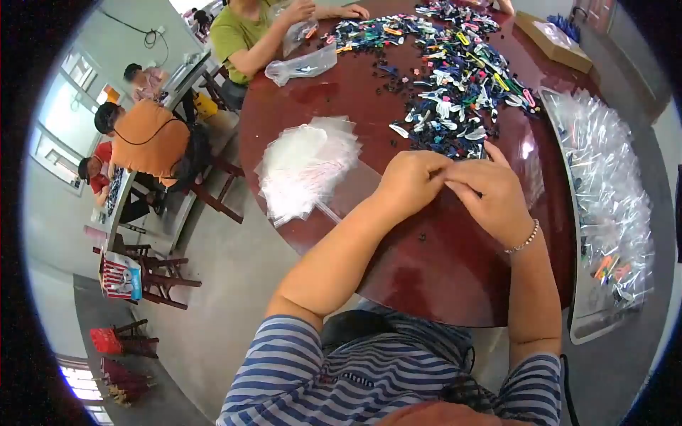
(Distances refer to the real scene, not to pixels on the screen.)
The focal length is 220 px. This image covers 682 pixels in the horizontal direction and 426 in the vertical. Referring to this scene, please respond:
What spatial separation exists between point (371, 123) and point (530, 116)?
39.7 cm

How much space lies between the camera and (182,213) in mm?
1373

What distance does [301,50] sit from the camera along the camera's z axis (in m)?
0.601

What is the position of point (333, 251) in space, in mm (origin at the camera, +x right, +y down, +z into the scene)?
(-34, 49, 282)

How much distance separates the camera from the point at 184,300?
126.4 cm

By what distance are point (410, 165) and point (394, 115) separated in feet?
0.716

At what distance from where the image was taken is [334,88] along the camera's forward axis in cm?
49.2

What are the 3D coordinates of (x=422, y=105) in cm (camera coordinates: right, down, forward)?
(13.4, -22.9, 41.1)

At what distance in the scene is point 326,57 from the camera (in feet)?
1.711

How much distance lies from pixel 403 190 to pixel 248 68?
2.384ft

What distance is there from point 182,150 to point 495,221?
1230 mm

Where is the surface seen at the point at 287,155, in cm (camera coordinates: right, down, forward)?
(-14.8, -12.0, 42.2)

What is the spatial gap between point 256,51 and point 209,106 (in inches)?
69.97

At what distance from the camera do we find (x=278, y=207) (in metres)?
0.392

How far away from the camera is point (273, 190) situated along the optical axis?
1.319ft

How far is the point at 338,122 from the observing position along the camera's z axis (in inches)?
17.18

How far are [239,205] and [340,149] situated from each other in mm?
1314

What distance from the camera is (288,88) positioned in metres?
0.567
